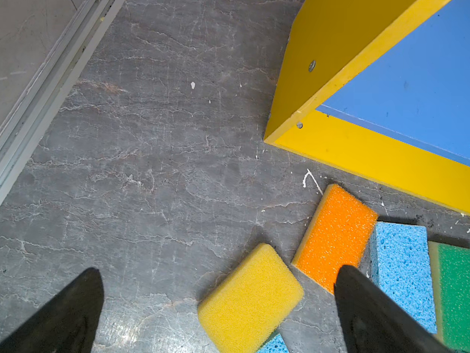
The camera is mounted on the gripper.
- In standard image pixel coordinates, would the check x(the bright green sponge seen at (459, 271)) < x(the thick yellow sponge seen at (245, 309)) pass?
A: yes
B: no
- B
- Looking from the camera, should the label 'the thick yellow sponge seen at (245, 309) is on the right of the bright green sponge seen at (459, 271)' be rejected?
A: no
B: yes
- B
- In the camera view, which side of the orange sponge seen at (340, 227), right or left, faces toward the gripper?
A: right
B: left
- B
